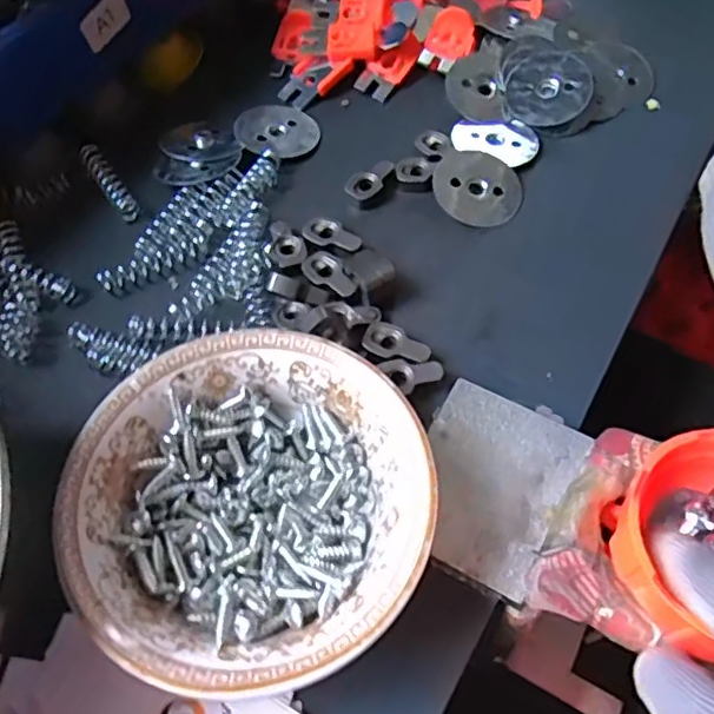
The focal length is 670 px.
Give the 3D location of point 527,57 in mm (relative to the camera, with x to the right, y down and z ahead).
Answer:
(97, -170, 380)

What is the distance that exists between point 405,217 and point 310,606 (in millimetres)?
202

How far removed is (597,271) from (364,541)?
188 millimetres

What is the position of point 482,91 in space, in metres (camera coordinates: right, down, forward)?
(0.072, -0.152, 0.383)

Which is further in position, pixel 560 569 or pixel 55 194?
pixel 55 194

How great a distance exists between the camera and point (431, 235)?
33.5 centimetres

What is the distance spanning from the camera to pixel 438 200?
345 mm

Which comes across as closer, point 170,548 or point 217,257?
point 170,548

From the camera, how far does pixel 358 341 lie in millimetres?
291

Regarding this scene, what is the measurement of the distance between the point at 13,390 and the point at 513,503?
8.54 inches

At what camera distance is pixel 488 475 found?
26.5 cm

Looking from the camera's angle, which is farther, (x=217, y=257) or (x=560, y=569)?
(x=217, y=257)

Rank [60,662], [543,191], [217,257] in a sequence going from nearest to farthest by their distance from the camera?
[60,662] < [217,257] < [543,191]

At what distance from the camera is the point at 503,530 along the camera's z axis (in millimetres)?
253

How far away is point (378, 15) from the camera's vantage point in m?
0.401

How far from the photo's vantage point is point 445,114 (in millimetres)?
373

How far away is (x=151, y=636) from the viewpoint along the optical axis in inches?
7.99

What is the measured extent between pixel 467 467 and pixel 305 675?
0.349 ft

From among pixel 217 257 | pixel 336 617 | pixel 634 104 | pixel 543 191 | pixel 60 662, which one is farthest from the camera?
pixel 634 104

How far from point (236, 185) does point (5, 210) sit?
0.118 m

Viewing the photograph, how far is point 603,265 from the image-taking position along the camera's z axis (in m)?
0.336

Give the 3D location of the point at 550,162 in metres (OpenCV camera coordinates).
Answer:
(0.105, -0.106, 0.363)

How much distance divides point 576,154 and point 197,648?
0.307 metres
